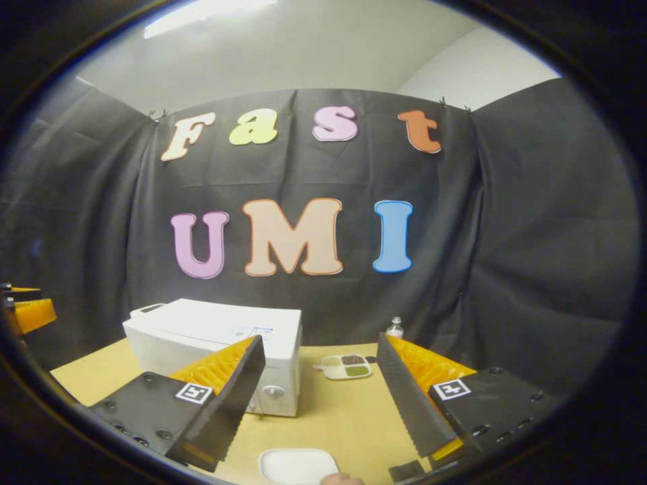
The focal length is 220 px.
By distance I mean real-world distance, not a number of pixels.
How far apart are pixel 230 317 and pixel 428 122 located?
1.208m

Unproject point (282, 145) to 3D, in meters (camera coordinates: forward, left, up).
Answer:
(0.791, 0.164, 0.453)

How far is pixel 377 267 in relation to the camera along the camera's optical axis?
2.710ft

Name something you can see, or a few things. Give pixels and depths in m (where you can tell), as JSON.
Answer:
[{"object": "food tray", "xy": [346, 366], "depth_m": 0.612}, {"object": "oven", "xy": [224, 344]}, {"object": "white plate", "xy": [298, 465]}]

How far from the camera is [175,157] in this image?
0.727 m

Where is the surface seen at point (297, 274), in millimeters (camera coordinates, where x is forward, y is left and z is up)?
(805, 98, -138)

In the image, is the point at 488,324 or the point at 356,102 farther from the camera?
the point at 356,102

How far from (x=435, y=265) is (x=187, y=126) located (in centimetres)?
133.6

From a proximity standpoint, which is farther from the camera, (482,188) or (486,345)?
(482,188)

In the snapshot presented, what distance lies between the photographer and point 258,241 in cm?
78.6

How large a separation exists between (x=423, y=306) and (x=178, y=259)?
1045 millimetres

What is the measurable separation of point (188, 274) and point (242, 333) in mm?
472

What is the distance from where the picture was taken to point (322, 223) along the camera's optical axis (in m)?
0.809

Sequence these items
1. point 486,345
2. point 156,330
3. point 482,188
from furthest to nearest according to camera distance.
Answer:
1. point 482,188
2. point 486,345
3. point 156,330

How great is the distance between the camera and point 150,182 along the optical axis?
2.278 ft

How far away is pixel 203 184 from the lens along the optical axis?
0.748 m

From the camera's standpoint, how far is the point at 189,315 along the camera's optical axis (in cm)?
47.2

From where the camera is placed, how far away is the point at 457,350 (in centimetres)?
79.0
